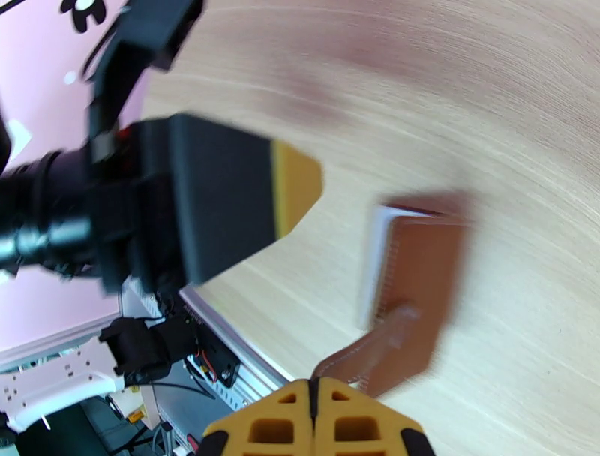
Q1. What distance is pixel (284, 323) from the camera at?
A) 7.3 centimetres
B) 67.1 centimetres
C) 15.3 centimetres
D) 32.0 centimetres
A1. D) 32.0 centimetres

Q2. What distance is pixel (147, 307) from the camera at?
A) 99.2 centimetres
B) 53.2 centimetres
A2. B) 53.2 centimetres

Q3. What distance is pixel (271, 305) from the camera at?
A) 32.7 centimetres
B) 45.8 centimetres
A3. A) 32.7 centimetres

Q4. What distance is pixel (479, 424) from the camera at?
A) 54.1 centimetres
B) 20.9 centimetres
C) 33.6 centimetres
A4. B) 20.9 centimetres

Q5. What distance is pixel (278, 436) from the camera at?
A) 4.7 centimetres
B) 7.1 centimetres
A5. B) 7.1 centimetres

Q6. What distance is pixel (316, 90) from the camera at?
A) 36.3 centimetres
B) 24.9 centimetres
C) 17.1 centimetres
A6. B) 24.9 centimetres

